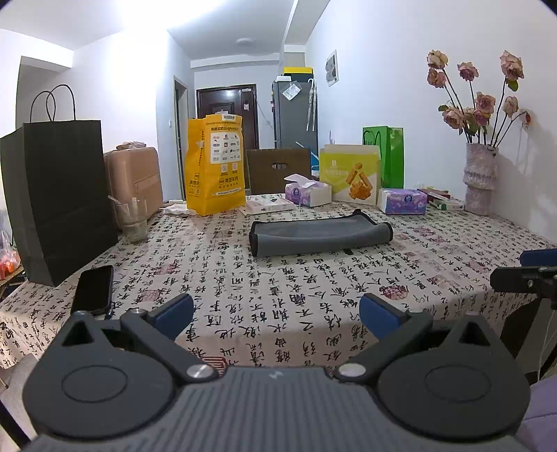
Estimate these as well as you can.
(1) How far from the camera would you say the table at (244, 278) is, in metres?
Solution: Around 0.417m.
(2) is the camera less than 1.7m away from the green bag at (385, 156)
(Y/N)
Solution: Y
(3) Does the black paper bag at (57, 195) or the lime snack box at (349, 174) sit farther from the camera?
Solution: It's the lime snack box.
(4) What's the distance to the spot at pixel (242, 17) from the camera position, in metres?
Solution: Close to 2.573m.
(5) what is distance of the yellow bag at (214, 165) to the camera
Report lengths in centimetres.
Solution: I'd estimate 74.6cm.
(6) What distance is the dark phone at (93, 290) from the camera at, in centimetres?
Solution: 35.4cm from the camera.
